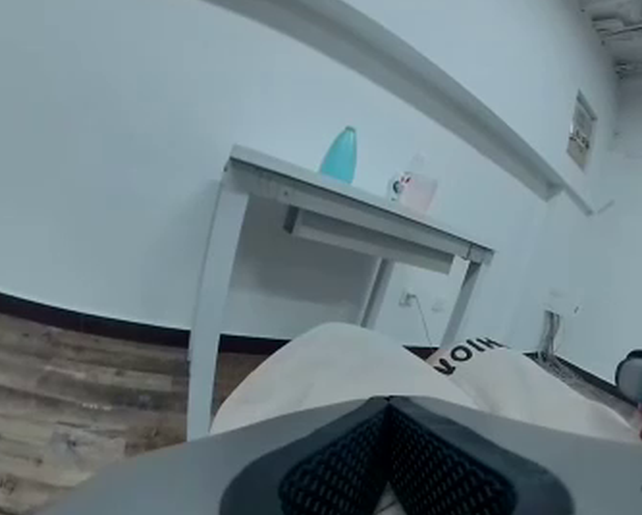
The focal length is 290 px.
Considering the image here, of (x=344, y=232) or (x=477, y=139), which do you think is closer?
(x=344, y=232)

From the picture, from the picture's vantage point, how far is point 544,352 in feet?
6.23

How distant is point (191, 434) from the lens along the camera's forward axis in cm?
60.5

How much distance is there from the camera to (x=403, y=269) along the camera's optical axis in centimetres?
142.3

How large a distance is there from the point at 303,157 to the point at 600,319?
250.1 cm

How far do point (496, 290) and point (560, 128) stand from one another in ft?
3.89

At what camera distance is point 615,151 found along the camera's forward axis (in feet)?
5.41

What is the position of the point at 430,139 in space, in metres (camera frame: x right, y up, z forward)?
(0.521, 0.583, 1.295)

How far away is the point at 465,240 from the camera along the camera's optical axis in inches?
29.21

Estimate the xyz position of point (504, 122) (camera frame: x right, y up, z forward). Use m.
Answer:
(0.929, 0.720, 1.245)

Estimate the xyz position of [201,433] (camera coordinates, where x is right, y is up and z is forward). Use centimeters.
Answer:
(-28.4, -39.3, 60.7)

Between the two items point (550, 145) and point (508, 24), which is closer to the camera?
point (508, 24)

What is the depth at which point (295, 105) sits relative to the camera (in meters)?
1.08

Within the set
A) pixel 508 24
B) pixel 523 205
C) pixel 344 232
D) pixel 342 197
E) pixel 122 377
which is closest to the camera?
pixel 342 197

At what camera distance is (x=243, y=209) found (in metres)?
0.54

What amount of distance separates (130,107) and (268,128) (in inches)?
20.01

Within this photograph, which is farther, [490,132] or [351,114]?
[490,132]

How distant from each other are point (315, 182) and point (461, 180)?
3.840ft

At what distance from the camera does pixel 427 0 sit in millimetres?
964

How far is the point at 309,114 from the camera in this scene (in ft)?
3.63

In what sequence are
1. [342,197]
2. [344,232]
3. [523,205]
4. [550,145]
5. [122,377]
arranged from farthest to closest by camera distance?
[523,205], [550,145], [122,377], [344,232], [342,197]

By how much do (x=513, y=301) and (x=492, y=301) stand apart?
265 millimetres

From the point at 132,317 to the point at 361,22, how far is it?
1.46m
